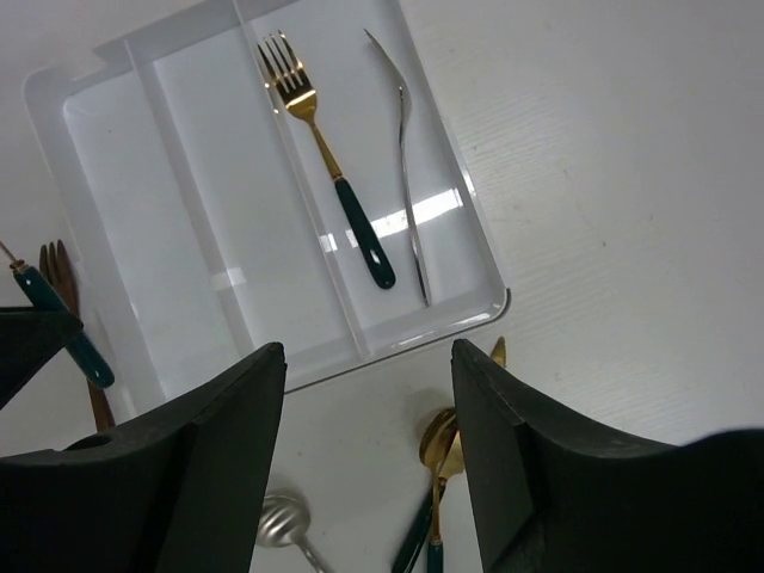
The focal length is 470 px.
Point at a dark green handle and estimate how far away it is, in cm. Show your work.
Location: (375, 257)
Edge pixels: (337, 179), (389, 288)
Size in pixels = sqrt((389 - 337)^2 + (288 - 179)^2) = 121 px
Actual size ≈ 8.5 cm
Depth = focal length * actual size / size in pixels = 470 * 8.5 / 121 = 33.0 cm
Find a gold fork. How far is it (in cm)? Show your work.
Location: (284, 68)
Edge pixels: (266, 38), (390, 287)
Size in pixels = sqrt((390 - 266)^2 + (287 - 38)^2) = 278 px
Actual size ≈ 20.0 cm
Depth = focal length * actual size / size in pixels = 470 * 20.0 / 278 = 33.8 cm
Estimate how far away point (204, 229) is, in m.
0.345
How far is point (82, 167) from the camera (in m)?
0.352
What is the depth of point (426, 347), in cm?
34.3
